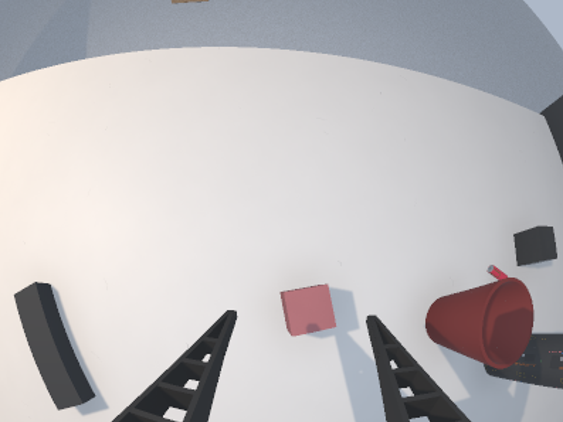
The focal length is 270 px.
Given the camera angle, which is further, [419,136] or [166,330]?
[419,136]

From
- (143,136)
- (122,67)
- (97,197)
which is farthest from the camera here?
(122,67)

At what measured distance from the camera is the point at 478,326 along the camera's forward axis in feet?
0.460

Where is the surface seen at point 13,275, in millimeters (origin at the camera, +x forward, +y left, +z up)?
(191, 293, -74)

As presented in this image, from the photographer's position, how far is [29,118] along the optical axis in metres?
0.242

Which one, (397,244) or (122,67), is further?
(122,67)

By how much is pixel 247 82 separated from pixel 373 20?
155.6 cm

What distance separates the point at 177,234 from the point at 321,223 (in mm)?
126

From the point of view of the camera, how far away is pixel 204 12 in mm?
1192

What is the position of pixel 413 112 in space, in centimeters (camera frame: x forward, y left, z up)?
(29.0, -15.9, 12.0)

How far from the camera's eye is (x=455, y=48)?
134.6cm

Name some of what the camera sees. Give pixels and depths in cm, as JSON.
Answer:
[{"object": "cube", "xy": [535, 245], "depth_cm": 21.9}, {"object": "block", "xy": [308, 309], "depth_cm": 18.6}, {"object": "can", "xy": [555, 358], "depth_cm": 12.0}, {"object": "cup", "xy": [498, 326], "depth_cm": 17.4}]

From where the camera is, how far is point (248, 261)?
22.5 cm

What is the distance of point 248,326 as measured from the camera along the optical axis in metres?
0.209

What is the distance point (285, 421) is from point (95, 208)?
0.843 ft

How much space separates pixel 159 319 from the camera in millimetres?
203

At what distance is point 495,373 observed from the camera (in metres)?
0.187

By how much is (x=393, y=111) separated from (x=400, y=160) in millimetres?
67
